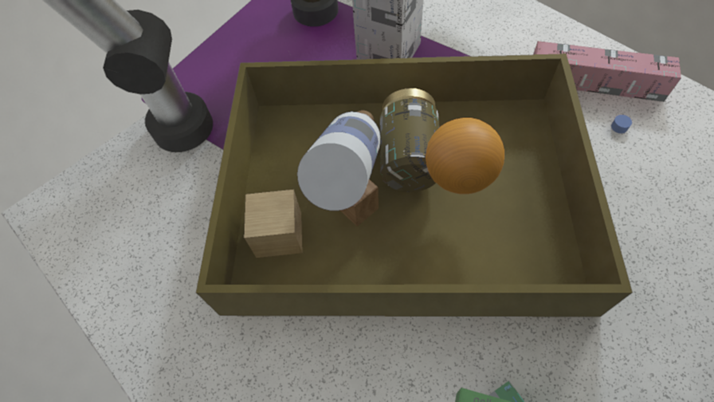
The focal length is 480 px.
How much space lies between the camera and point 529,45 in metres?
0.69

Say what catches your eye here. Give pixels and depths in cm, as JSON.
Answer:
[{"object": "box", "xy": [618, 71], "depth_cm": 60.3}, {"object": "cap", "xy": [621, 124], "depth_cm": 59.9}, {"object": "bottle", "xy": [340, 162], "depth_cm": 40.1}, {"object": "jar", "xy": [407, 139], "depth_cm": 53.0}]

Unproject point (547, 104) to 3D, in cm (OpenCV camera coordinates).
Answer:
(24.8, -12.5, 62.3)

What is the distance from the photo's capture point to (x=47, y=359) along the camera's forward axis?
4.496ft

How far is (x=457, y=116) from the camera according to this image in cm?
63.2

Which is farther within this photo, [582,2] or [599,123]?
[582,2]

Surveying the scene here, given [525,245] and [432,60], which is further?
[432,60]

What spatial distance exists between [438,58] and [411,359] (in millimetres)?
352

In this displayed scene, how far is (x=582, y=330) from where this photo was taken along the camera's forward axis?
1.603 feet

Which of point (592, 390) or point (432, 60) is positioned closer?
point (592, 390)

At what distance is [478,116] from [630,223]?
0.22 meters

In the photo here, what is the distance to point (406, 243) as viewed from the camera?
0.54 meters

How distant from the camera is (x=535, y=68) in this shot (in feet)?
1.94

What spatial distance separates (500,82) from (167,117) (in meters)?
0.42

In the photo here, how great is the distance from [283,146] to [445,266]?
258mm

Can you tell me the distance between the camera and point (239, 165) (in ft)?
1.86

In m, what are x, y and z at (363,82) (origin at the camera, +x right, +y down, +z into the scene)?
(0.009, -0.152, 0.617)

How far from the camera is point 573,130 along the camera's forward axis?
0.54m
